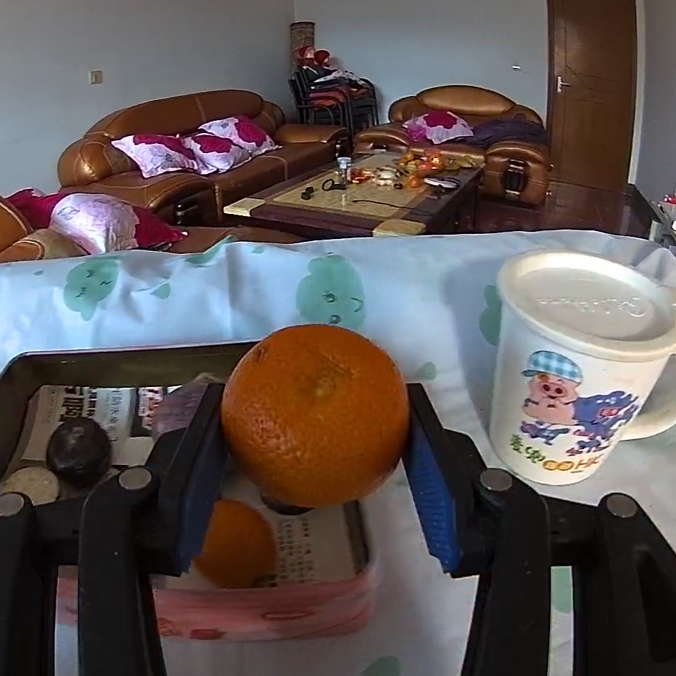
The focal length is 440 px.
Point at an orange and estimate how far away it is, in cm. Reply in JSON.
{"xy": [315, 409], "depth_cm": 9.1}
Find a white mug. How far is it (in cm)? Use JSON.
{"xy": [570, 306], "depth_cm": 17.5}
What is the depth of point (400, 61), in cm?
391.7
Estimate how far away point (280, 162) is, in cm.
279.2
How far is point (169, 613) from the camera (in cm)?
11.3
